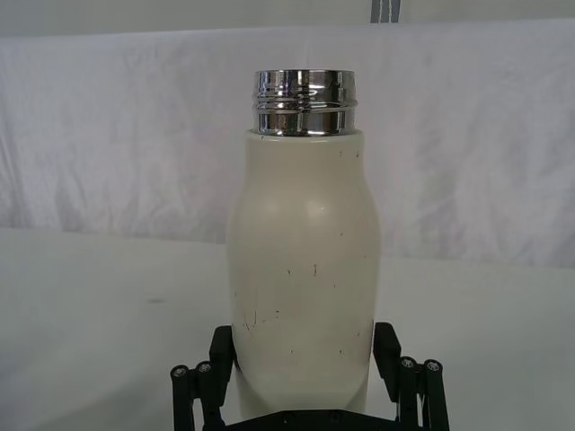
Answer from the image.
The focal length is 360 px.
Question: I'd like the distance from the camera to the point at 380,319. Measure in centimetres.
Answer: Roughly 37.6 centimetres.

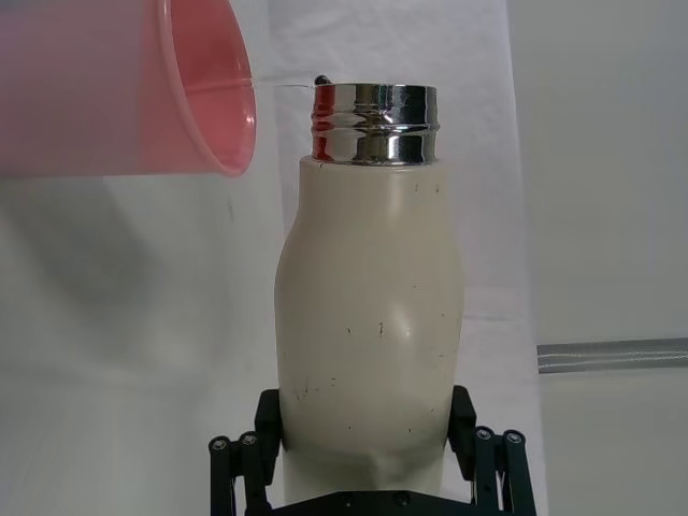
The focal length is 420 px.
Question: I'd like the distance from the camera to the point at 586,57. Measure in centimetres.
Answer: Roughly 75.4 centimetres.

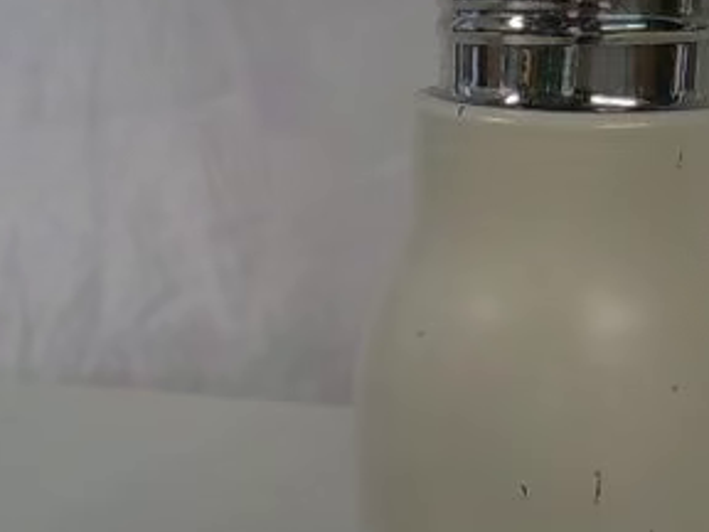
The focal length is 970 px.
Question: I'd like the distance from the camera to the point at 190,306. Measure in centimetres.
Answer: Roughly 63.8 centimetres.

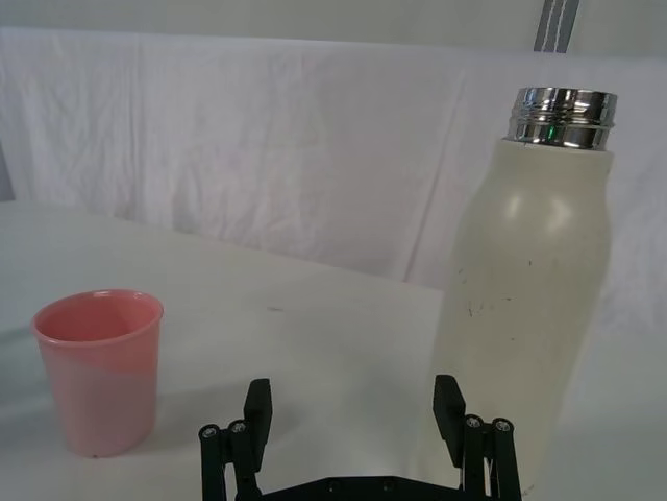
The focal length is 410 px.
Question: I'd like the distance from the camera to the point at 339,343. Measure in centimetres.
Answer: Roughly 40.6 centimetres.

